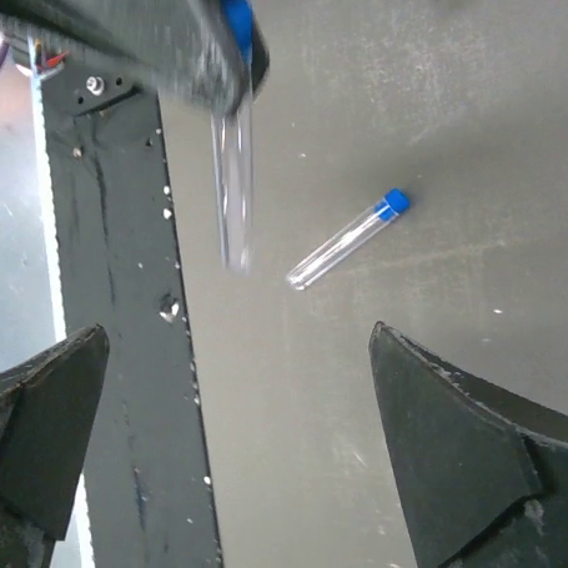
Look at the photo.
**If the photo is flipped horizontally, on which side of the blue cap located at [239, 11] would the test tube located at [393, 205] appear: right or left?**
Left

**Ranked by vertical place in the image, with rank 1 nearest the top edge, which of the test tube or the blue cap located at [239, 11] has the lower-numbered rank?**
The blue cap

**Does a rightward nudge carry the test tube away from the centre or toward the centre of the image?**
Away from the centre

